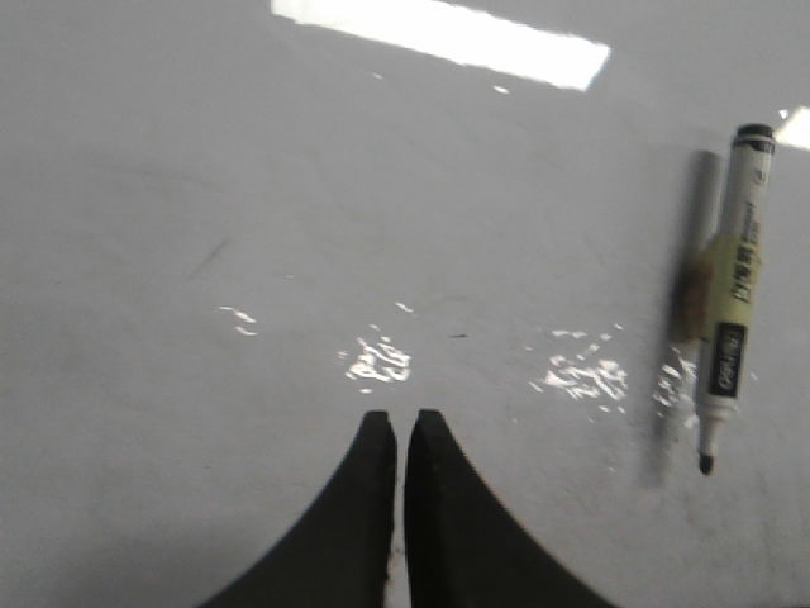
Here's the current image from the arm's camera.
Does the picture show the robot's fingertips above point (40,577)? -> Yes.
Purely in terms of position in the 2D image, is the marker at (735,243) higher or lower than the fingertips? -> In the 2D image, the marker at (735,243) appears higher than the fingertips.
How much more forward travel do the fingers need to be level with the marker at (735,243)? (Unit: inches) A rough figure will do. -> Moving straight along its axis, the tool tip reaches the level of the marker at (735,243) after 5 in.
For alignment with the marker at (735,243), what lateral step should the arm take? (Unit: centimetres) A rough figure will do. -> Seen from the wrist camera, the marker at (735,243) is offset from the fingertips by 13 cm to the right.
